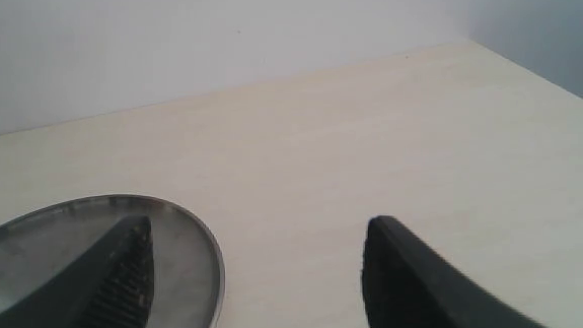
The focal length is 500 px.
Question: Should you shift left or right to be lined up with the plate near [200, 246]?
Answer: Left.

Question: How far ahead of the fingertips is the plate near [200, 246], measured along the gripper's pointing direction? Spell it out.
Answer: Two hundred fifty millimetres.

